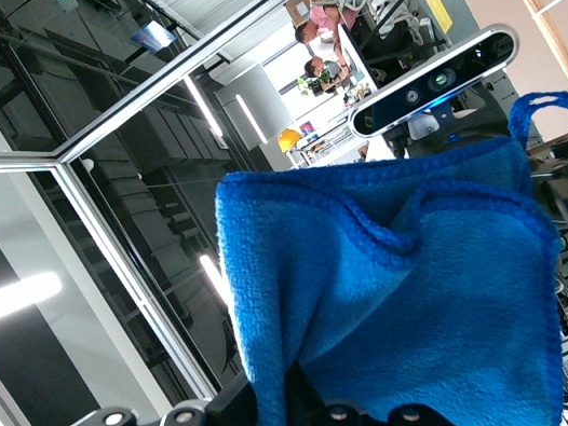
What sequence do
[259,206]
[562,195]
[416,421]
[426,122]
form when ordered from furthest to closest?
[426,122] → [562,195] → [259,206] → [416,421]

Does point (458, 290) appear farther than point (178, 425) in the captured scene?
Yes

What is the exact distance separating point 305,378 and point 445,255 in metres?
0.061

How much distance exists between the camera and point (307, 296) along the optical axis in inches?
5.17

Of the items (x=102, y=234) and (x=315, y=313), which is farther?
(x=102, y=234)

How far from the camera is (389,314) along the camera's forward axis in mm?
138

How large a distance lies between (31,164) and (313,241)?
114.9 cm

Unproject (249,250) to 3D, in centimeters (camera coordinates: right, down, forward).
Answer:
(-1.0, 1.1, 12.4)

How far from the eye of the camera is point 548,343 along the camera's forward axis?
135 millimetres

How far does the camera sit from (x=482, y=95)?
0.244 metres

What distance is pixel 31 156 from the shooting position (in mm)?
1083

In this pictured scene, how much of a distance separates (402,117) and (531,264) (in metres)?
0.124

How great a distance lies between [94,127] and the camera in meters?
1.142

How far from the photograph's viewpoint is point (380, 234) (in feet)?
0.417

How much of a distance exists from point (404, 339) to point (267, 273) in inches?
2.10

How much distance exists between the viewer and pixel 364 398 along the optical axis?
0.444ft

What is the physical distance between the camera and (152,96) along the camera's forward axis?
107.7 centimetres

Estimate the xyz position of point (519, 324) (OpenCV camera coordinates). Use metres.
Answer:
(0.081, 0.038, 0.138)

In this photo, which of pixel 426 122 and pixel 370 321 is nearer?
pixel 370 321

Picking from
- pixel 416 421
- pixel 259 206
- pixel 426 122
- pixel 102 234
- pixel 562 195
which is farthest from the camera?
pixel 102 234

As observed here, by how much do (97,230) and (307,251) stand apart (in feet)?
4.178

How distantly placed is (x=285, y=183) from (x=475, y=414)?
0.100 m

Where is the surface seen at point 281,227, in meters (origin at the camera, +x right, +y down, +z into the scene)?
(-0.001, 0.004, 0.127)
